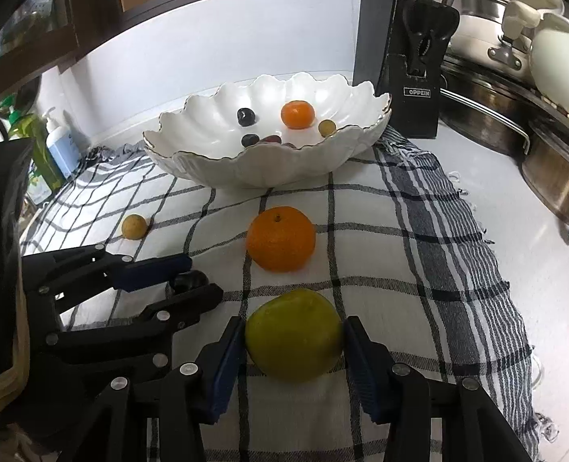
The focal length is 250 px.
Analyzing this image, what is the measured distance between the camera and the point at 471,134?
0.961ft

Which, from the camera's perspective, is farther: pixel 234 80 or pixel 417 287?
pixel 234 80

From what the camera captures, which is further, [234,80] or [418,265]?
[234,80]

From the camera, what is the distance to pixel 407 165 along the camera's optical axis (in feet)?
0.80

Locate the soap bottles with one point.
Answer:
(56, 147)

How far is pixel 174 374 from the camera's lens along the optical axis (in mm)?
68

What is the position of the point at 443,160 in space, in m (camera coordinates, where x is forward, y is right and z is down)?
(0.254, 0.196, -0.093)

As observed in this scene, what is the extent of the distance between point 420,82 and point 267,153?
0.25m

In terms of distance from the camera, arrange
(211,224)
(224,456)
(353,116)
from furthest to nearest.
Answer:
(353,116) > (211,224) > (224,456)

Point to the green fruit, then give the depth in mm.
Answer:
(294,334), 97 mm

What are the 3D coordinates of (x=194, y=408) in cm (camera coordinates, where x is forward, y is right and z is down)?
(5.7, -2.8, 5.3)

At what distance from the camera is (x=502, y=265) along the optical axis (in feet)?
0.47

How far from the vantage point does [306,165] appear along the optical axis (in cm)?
18.8

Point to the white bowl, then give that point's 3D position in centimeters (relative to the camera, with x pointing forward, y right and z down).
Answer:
(251, 171), at (18.4, -2.5, -4.5)

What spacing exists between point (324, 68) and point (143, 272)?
0.44m

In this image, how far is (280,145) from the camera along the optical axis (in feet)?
0.52

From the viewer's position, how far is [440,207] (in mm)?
196

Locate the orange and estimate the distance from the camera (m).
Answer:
[281,239], 0.153 m

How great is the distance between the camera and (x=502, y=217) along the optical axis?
18.2 centimetres

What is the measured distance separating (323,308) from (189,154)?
140 millimetres

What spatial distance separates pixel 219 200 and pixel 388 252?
164mm
